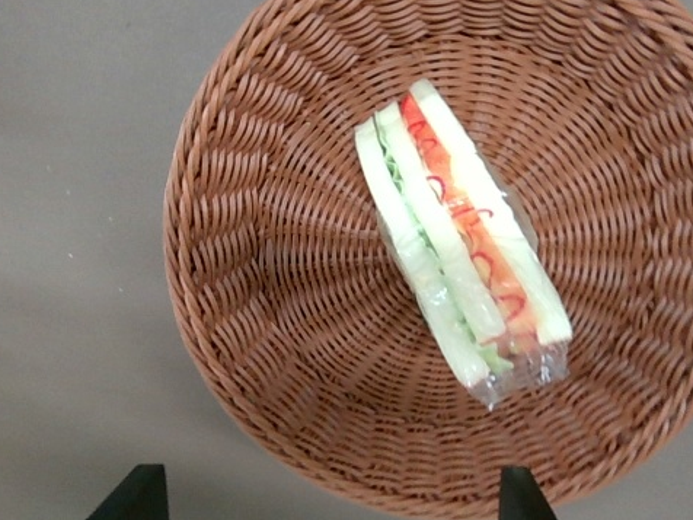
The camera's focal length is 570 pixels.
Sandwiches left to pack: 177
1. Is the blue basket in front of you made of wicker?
It has a wicker-like weave, but it is brown rather than blue.
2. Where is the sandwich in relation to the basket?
The sandwich is lying inside the basket.
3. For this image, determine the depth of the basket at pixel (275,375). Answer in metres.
0.323 metres.
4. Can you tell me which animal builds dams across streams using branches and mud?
The beaver.
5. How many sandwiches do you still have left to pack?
There are 177 sandwiches left to pack.
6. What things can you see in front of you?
A wrapped sandwich, a woven basket, a grey surface and two dark gripper tips.
